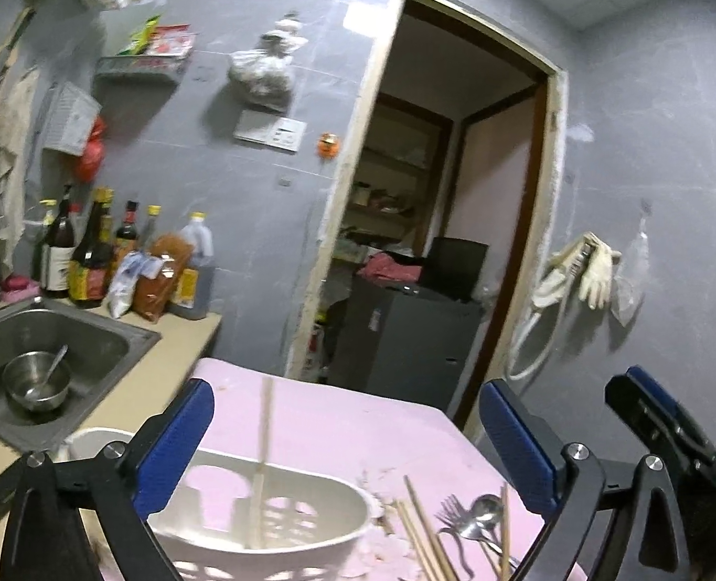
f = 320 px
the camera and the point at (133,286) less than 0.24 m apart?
no

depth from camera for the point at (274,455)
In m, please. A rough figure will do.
0.35 m

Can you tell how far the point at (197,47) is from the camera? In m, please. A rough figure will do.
0.63 m

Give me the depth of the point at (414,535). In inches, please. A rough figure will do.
11 in

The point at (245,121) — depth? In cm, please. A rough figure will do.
71 cm

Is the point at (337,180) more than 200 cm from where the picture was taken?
no

